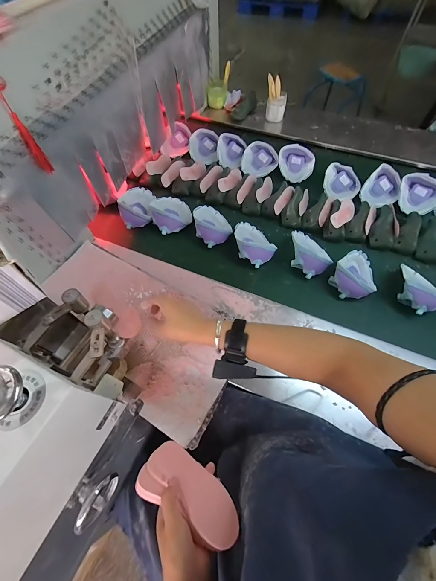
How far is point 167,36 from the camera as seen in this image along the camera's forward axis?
0.84 metres

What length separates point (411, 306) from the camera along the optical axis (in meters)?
0.71

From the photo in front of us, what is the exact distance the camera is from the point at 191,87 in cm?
105.6

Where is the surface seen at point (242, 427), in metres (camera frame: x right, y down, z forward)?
(0.053, 0.296, 0.557)

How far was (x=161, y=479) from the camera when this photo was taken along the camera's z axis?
39.0 cm

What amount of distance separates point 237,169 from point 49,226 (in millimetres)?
680

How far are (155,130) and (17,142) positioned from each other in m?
0.55

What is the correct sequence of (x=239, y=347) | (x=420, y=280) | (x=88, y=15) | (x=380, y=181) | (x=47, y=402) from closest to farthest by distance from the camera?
(x=47, y=402), (x=239, y=347), (x=88, y=15), (x=420, y=280), (x=380, y=181)

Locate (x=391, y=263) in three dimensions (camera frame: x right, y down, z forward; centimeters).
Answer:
(55.3, -8.5, 82.3)

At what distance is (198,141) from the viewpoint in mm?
1084

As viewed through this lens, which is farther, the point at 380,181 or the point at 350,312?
the point at 380,181

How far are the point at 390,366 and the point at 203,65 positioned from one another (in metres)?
1.33

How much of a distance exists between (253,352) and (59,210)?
626mm

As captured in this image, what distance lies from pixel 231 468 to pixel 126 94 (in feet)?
3.19

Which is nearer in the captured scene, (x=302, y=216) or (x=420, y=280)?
(x=420, y=280)

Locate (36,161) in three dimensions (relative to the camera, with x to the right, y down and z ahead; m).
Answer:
(-0.407, -0.288, 0.578)

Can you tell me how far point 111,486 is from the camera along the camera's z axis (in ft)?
1.66

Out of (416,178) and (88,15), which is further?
(416,178)

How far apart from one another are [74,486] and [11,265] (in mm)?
400

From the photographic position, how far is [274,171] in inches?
39.48

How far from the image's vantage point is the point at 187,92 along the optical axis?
41.26 inches

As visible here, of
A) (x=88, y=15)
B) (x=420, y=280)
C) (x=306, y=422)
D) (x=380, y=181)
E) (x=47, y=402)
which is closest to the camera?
(x=47, y=402)

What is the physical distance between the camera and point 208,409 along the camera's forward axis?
560 millimetres
